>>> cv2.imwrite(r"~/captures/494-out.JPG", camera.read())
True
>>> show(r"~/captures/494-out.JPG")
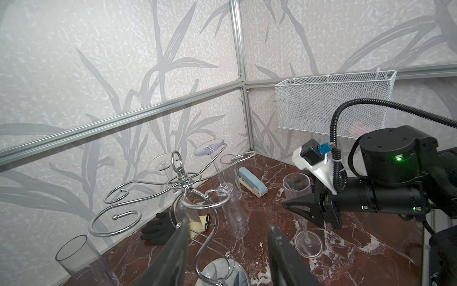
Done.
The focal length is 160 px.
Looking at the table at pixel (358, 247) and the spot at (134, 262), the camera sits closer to the table at pixel (358, 247).
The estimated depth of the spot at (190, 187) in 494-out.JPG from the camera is 10.6 inches.
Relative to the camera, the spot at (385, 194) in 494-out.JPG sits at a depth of 9.7 inches.
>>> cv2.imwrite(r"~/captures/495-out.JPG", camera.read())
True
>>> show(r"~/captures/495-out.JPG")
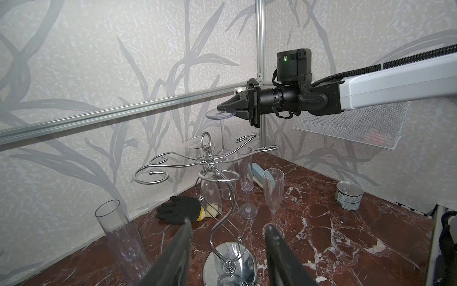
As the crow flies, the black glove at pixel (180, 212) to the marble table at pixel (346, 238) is 21.2 inches.
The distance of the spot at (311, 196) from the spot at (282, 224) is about 7.1 inches.
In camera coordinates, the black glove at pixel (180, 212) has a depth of 23.2 inches.
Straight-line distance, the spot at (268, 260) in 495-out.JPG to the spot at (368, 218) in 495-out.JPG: 25.0 inches.
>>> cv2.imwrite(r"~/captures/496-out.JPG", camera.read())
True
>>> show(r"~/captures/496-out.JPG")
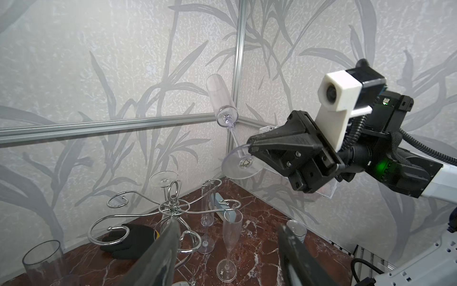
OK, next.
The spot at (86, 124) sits 19.4 inches from the camera.
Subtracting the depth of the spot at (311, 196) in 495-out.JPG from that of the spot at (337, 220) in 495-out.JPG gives -4.0 inches.
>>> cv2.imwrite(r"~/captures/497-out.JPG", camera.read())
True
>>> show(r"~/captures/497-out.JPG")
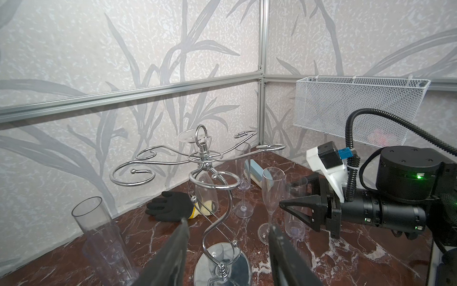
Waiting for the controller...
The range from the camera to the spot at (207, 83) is 26.6 inches.
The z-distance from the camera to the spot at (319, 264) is 16.1 inches.
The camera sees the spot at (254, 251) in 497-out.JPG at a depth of 17.6 inches.
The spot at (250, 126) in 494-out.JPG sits 39.1 inches from the camera.
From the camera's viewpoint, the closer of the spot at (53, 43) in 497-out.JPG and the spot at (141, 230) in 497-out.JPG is the spot at (53, 43) in 497-out.JPG.
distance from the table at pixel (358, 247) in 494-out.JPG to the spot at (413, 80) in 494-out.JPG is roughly 18.4 inches
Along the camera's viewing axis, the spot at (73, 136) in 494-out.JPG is 18.1 inches out.
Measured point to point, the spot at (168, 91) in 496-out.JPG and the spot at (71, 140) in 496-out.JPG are 14.1 inches apart.
